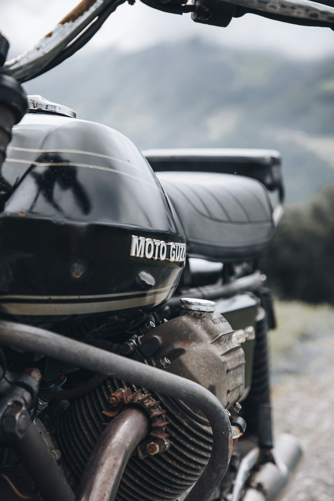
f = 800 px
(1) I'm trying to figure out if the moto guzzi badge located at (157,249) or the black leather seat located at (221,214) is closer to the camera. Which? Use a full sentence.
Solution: In the comparison between the moto guzzi badge located at (157,249) and the black leather seat located at (221,214), the closer to the camera is the moto guzzi badge.
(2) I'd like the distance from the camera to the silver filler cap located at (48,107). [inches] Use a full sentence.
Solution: The distance from the camera to the silver filler cap located at (48,107) is 46.3in.
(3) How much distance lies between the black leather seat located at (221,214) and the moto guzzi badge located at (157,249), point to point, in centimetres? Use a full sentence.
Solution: The segment joining the black leather seat located at (221,214) and the moto guzzi badge located at (157,249) has a length of 59.1cm.
